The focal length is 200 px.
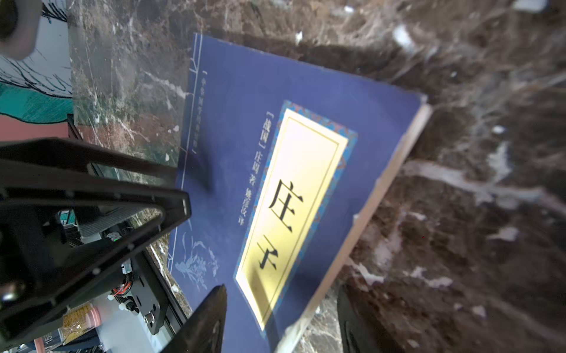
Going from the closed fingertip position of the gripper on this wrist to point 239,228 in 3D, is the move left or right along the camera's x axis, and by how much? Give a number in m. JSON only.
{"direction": "left", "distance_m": 0.022}

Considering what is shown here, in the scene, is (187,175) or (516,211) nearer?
(516,211)

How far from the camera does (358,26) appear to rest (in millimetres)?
76

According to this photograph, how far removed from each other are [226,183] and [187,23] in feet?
0.353

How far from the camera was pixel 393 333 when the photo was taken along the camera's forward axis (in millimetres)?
85

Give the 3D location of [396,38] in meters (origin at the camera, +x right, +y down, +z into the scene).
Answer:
(0.041, -0.048, 0.070)

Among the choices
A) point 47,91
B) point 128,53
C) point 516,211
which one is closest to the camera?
point 516,211

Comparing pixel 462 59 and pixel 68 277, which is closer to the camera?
pixel 462 59

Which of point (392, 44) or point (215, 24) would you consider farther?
point (215, 24)

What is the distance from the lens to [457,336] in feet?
0.236

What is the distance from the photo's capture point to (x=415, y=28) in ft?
0.218

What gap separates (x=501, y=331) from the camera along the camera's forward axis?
0.213 ft

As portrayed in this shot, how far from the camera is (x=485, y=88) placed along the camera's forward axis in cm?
5.9

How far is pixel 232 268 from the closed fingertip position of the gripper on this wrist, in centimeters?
4.1

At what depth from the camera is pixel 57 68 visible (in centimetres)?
34.7

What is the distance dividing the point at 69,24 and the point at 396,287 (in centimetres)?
48.1

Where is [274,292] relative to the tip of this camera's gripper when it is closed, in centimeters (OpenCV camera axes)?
(-0.2, 0.1, 0.4)

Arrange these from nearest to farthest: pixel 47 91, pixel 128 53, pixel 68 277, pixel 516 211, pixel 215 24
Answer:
pixel 516 211, pixel 68 277, pixel 215 24, pixel 128 53, pixel 47 91

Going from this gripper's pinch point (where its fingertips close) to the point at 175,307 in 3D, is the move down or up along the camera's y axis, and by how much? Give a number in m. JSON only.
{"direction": "down", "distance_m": 0.076}

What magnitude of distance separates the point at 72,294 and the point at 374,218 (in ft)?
0.435

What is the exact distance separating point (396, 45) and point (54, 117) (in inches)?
22.35

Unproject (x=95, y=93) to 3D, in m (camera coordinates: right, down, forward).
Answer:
(-0.250, -0.114, 0.268)

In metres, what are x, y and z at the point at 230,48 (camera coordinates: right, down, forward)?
(-0.027, -0.068, 0.106)

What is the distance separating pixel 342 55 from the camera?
0.265 feet

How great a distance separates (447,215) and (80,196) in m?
0.141

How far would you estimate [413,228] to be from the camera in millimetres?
75

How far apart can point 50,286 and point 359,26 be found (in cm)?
15.9
